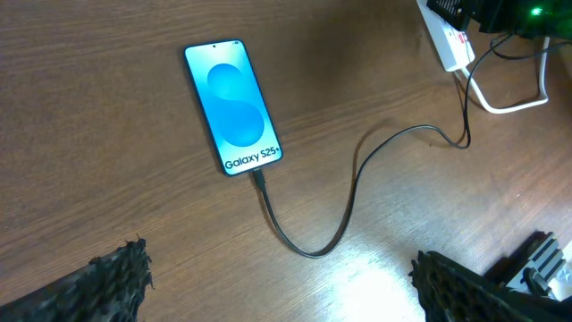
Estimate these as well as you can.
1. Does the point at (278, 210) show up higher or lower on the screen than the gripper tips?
The point at (278, 210) is higher in the frame.
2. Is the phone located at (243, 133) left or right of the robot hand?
The phone located at (243, 133)? left.
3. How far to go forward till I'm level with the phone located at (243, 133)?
The phone located at (243, 133) is 9.9 inches ahead.
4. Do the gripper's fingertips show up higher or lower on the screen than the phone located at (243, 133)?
The gripper's fingertips are lower in the picture.
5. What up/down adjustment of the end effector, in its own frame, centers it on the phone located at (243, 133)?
It's 1.9 inches down in the gripper's frame.
